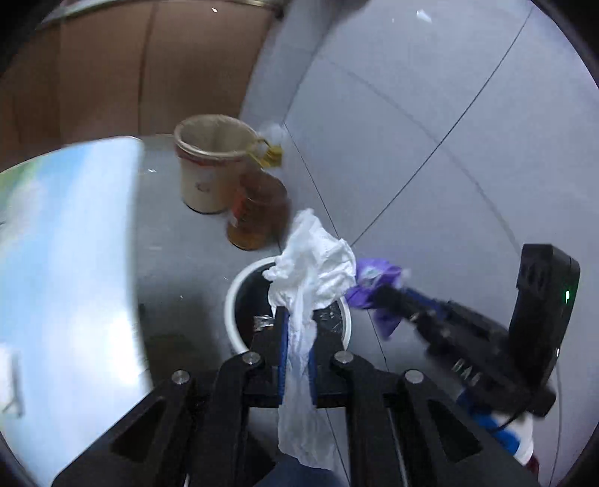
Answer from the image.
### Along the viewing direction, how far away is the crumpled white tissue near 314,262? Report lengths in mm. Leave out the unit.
120

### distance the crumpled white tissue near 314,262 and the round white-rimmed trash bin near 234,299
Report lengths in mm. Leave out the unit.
302

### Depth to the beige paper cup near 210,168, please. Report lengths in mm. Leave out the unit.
598

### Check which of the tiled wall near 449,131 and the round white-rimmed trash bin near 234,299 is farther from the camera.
round white-rimmed trash bin

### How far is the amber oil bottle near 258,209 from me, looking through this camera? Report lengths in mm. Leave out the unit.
618

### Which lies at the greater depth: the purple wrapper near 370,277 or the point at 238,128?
point at 238,128

